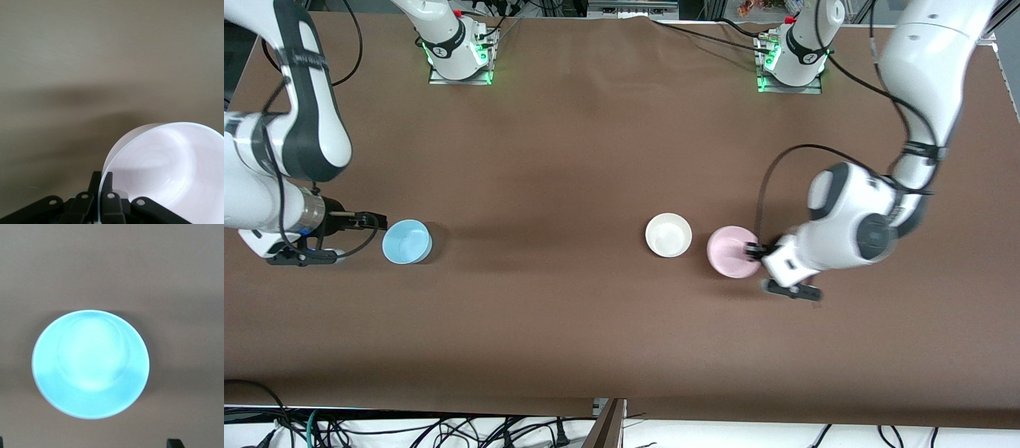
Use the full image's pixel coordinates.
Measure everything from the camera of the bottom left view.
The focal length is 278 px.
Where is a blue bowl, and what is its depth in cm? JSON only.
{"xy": [90, 363], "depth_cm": 32.6}
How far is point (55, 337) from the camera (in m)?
0.305
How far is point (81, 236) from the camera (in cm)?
28.8
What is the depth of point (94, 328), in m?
0.313
